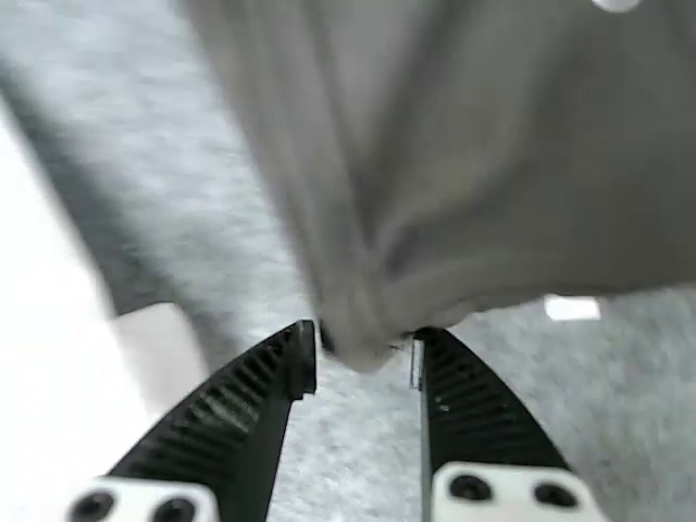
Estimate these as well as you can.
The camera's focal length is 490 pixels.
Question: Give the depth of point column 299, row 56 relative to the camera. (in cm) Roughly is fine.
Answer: Maybe 13 centimeters.

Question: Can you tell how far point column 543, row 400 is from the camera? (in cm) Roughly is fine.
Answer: About 17 centimeters from the camera.

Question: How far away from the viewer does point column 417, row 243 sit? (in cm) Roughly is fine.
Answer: Its depth is about 14 centimeters.

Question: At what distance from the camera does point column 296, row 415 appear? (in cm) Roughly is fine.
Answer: Estimated at 17 centimeters.

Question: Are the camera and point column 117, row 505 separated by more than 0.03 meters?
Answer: yes

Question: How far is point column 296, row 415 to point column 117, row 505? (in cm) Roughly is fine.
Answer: Straight line: 10 centimeters.

